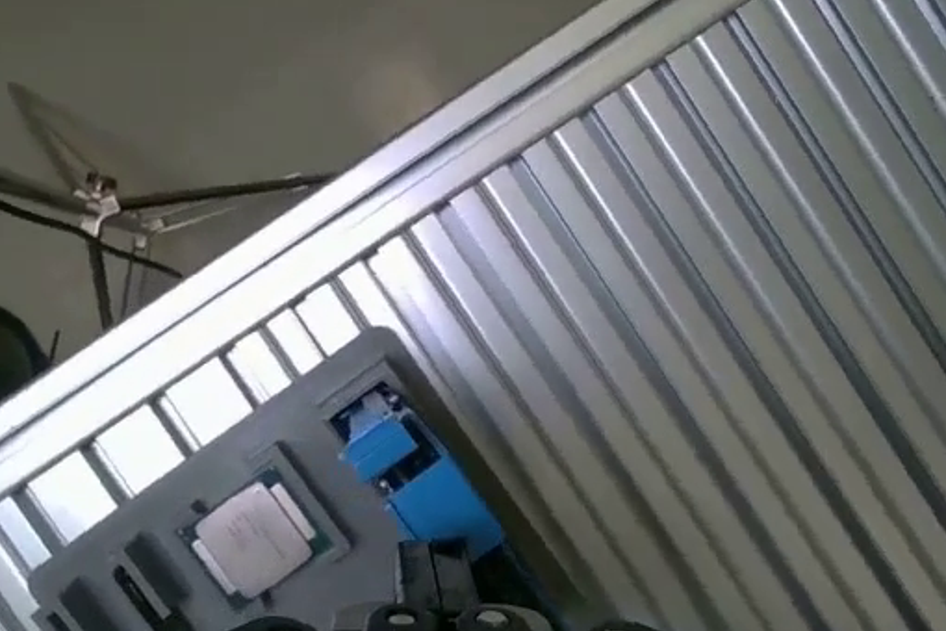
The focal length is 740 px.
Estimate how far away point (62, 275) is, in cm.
114.4
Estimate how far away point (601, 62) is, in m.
0.346
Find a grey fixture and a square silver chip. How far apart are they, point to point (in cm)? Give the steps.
Grey fixture: pixel (316, 424), depth ~ 33.9 cm
Square silver chip: pixel (258, 540), depth ~ 32.8 cm
Offset across the image ~ 5.7 cm
Depth offset = 33.9 - 32.8 = 1.1 cm
Distance = sqrt(offset across the image**2 + depth offset**2) = sqrt(5.7**2 + 1.1**2) = 5.8 cm
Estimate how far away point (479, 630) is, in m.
0.112
